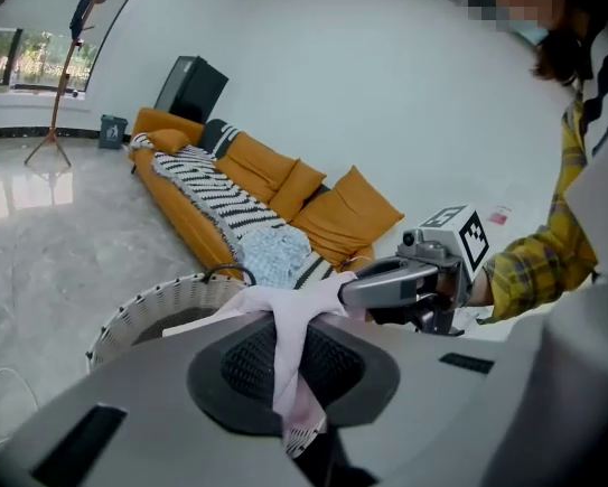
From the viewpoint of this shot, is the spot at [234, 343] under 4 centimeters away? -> no
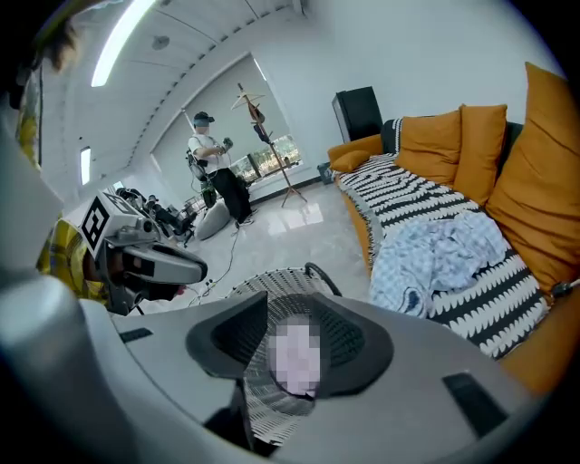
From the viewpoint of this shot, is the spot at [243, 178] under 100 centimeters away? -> no
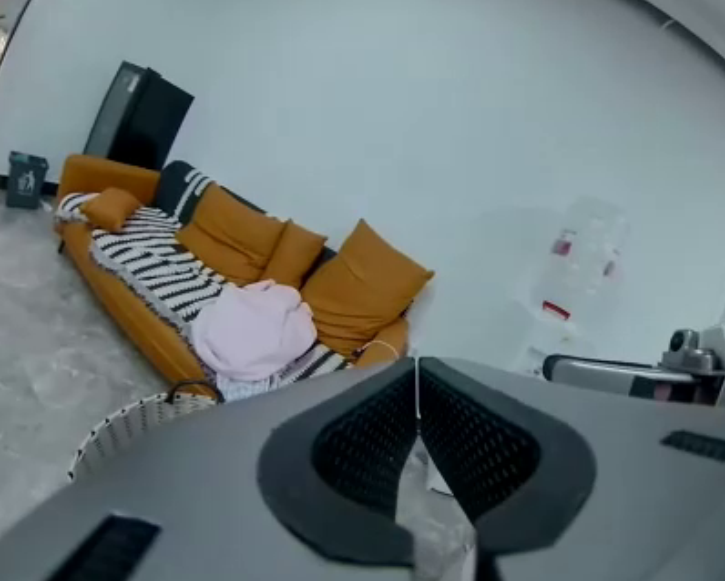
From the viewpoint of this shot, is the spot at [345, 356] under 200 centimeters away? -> yes
